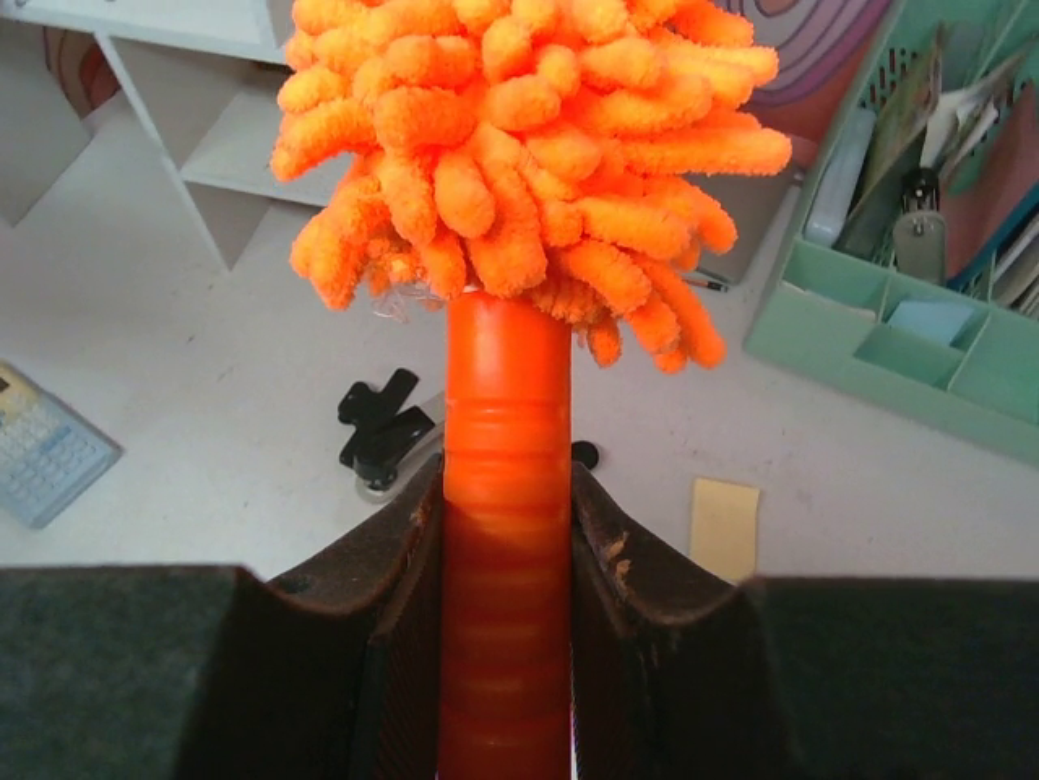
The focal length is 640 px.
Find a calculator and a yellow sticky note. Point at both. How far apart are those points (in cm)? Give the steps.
Calculator: pixel (56, 454), depth ≈ 51.7 cm
Yellow sticky note: pixel (723, 532), depth ≈ 50.5 cm
Gap across the image ≈ 54.0 cm
Depth gap = 51.7 - 50.5 = 1.2 cm
Straight-line distance = sqrt(gap across the image^2 + depth gap^2) = sqrt(54.0^2 + 1.2^2) = 54.0 cm
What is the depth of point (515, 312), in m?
0.113
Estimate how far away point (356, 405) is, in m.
0.545
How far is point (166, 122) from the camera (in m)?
0.509
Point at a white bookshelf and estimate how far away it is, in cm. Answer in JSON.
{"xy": [197, 64], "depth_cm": 53.1}
